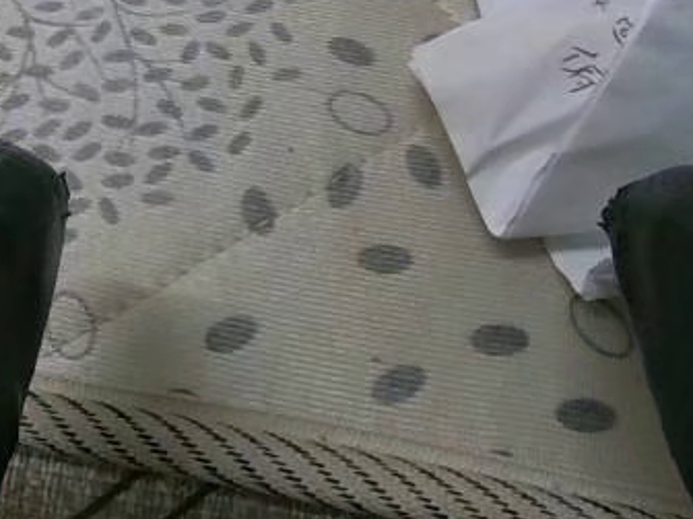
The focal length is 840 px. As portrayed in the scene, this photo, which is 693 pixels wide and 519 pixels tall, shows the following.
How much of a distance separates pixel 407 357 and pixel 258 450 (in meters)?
0.028

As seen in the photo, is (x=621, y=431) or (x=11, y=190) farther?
(x=621, y=431)

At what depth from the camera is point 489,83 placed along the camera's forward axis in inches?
5.49

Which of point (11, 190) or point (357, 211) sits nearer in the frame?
point (11, 190)

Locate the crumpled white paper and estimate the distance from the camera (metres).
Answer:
(679,44), 0.117 metres

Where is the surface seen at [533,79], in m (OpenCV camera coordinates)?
(0.030, -0.029, 0.136)

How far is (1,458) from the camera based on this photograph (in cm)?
8.0

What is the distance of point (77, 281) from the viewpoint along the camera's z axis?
0.138 m

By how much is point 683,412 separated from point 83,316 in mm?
90

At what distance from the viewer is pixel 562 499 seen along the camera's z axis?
0.134m

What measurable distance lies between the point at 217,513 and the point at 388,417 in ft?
0.100

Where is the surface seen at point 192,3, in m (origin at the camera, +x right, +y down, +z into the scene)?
(-0.030, -0.050, 0.155)

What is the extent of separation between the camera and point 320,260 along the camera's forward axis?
14.2 cm

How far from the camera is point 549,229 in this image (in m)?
0.139

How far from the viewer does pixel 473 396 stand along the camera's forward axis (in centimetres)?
13.7

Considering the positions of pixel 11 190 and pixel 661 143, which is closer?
pixel 11 190

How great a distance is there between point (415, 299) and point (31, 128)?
0.243ft

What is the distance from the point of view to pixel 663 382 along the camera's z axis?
0.314 ft
